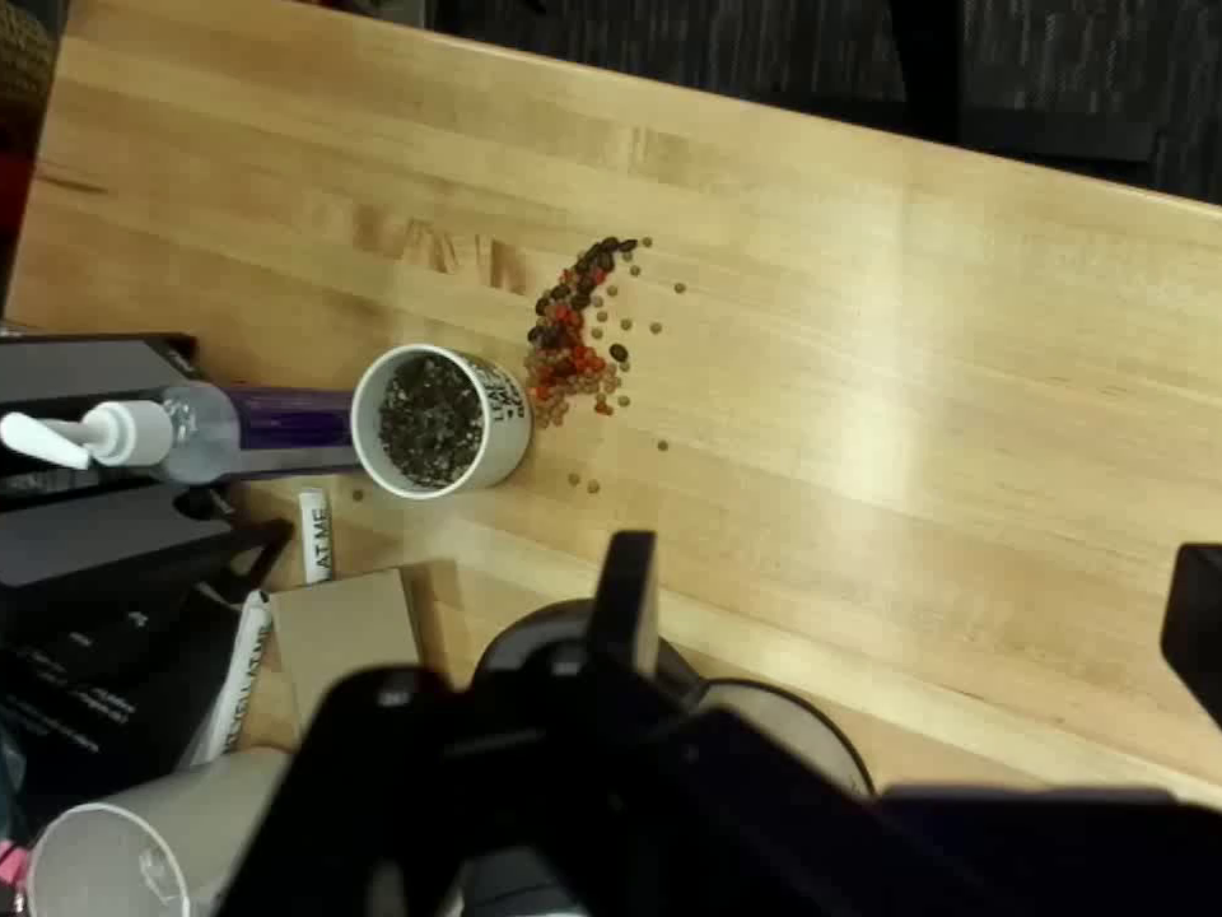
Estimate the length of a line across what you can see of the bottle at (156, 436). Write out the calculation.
True span ≈ 15.7 cm
Opposite edges: (15, 450), (348, 418)
Span in pixels = √((348 − 15)² + (450 − 418)²) = 335 px
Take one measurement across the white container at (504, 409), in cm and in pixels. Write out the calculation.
True span ≈ 9.2 cm
Opposite edges: (351, 421), (530, 421)
Span in pixels = 530 − 351 = 179 px
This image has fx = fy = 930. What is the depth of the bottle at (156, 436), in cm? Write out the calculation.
Depth = focal length × true span / span in pixels = 930 × 15.7 / 335 = 43.6 cm
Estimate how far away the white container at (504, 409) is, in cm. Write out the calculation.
Depth = focal length × true span / span in pixels = 930 × 9.2 / 179 = 47.8 cm
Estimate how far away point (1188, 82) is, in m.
1.172
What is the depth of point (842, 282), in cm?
48.6
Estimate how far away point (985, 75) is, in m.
1.230
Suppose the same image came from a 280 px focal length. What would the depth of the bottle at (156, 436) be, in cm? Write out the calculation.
Depth = focal length × true span / span in pixels = 280 × 15.7 / 335 = 13.1 cm
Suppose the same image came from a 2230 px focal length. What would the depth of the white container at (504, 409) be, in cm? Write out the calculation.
Depth = focal length × true span / span in pixels = 2230 × 9.2 / 179 = 114.6 cm
